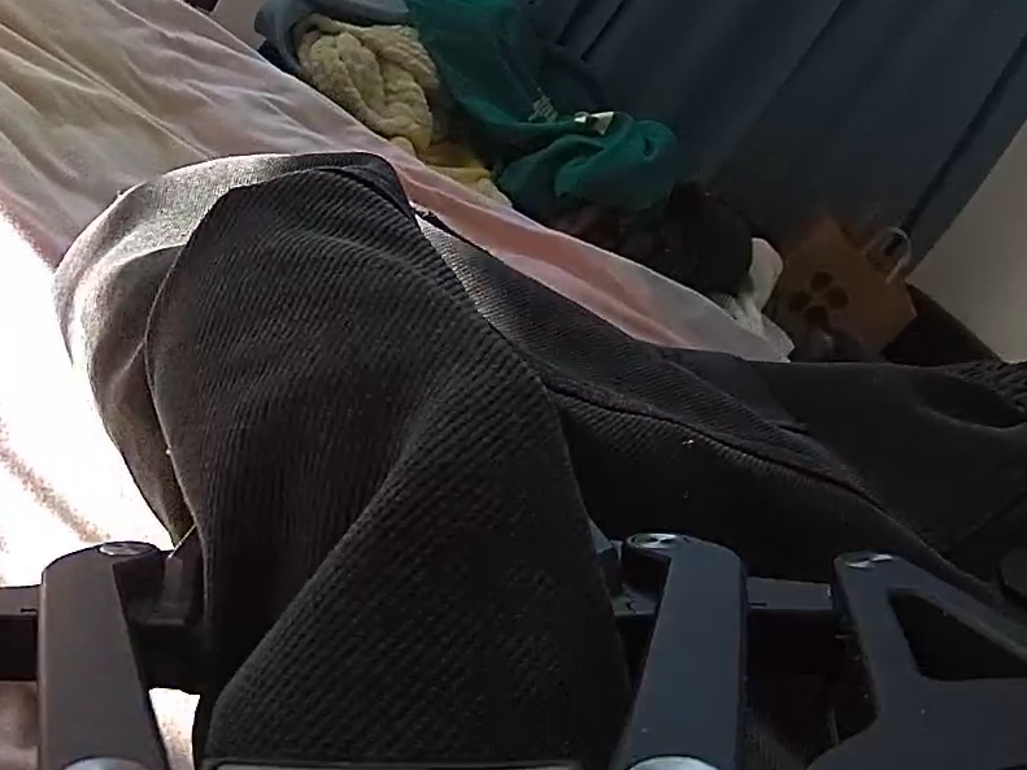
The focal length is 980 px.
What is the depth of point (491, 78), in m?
1.616
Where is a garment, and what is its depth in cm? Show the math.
Position in the image: (553, 140)
Opposite edges: (409, 13), (645, 211)
Span in pixels = sqrt((645 - 409)**2 + (211 - 13)**2) = 308 px
Physical span ~ 51.3 cm
Depth = focal length * physical span / span in pixels = 980 * 51.3 / 308 = 163.2 cm
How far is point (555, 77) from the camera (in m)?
1.744
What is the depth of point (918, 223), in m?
2.099
